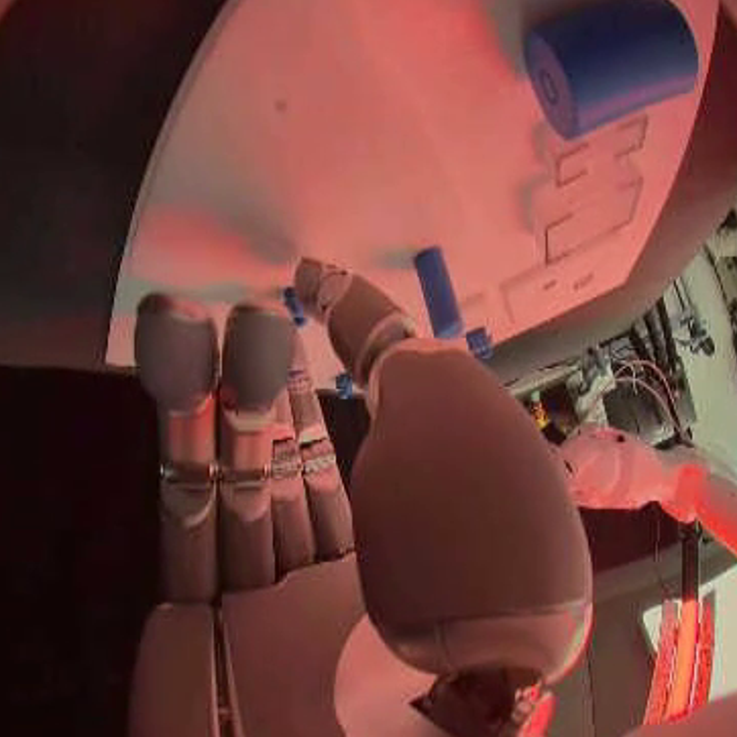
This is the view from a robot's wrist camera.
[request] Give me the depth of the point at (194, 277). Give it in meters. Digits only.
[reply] 0.117
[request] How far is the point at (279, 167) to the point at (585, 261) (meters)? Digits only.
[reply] 0.250
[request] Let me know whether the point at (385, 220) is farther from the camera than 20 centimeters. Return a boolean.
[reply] False
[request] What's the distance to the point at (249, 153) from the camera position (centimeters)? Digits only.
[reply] 8.1
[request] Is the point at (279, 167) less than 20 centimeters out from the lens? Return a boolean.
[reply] True
